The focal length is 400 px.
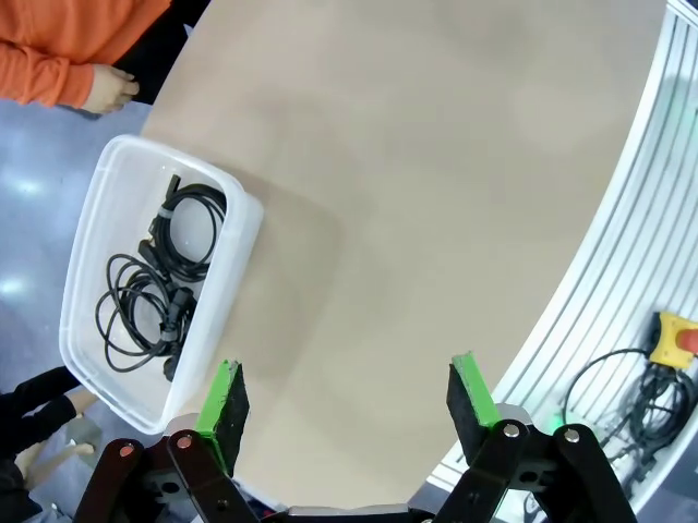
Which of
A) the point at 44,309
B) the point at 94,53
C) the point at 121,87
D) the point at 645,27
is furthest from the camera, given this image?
the point at 44,309

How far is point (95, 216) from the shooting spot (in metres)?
0.424

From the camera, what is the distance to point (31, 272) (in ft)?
5.866

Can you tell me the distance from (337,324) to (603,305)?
1.385ft

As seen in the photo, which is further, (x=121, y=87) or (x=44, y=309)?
(x=44, y=309)

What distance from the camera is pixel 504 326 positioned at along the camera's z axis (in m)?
0.433

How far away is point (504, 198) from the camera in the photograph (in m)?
0.420

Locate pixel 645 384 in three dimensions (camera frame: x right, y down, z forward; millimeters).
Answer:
(509, 196, 523)

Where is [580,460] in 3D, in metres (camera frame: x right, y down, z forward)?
(0.060, 0.049, 0.081)

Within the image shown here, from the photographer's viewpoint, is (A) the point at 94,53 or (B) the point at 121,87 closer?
(A) the point at 94,53

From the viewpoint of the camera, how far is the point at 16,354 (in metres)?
1.888

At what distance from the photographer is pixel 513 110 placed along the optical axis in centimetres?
40.7

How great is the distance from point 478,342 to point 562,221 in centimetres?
17.2

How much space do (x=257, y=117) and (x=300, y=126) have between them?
61mm

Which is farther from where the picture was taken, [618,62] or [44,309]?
[44,309]

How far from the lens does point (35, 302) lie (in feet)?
5.905

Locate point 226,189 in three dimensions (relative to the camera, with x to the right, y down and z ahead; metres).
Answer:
(-0.117, -0.078, 0.364)

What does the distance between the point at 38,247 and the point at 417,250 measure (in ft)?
7.391

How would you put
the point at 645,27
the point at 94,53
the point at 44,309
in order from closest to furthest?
the point at 645,27, the point at 94,53, the point at 44,309

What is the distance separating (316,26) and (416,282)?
349mm

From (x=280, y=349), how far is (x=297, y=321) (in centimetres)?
4.4

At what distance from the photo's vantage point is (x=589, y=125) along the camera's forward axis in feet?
1.273

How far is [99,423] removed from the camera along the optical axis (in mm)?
1739
